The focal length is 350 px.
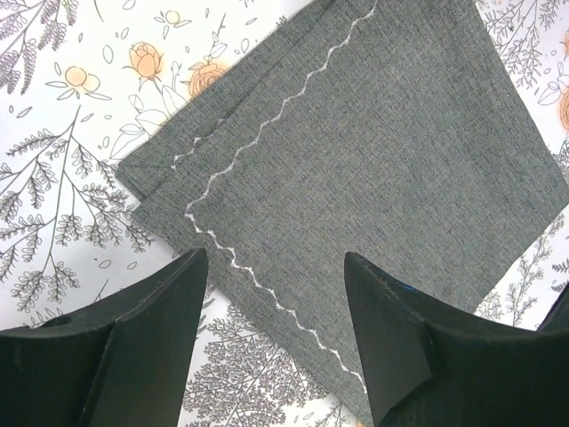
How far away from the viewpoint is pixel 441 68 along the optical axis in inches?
9.94

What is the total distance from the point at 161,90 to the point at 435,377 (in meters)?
0.199

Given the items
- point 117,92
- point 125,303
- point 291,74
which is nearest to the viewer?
point 125,303

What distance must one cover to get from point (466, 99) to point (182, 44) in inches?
8.11

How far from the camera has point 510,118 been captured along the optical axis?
269 mm

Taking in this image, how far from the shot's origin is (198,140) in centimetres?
21.4

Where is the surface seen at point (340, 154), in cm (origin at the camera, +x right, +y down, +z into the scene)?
(4.3, -4.3, 24.0)

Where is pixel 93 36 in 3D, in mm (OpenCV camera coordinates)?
(-101, -100, 190)

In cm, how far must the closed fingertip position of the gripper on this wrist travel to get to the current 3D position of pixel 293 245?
8.9

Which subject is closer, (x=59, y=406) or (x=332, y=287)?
(x=59, y=406)

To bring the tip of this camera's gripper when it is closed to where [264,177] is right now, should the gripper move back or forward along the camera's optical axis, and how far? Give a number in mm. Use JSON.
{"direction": "forward", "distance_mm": 77}

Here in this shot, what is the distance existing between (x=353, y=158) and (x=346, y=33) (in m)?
0.083

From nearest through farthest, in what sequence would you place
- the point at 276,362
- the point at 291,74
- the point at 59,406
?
the point at 59,406, the point at 291,74, the point at 276,362

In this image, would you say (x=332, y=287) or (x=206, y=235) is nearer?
(x=206, y=235)

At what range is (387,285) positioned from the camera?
10.2 centimetres

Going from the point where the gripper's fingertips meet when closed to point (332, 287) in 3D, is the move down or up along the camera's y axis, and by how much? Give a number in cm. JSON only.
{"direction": "down", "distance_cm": 3.3}

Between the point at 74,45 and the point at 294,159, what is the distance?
5.56 inches

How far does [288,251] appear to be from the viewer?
0.776 ft

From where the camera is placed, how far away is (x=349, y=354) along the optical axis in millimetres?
261

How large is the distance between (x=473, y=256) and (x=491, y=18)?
18.2 cm

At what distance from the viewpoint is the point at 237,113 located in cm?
21.6

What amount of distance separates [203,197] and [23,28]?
0.421 ft

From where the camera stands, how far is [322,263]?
0.245 meters

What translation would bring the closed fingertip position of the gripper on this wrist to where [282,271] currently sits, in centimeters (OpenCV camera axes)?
(0.5, 1.9, 8.8)

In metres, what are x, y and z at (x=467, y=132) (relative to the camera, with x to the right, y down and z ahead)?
(0.144, -0.064, 0.262)

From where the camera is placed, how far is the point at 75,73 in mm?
190
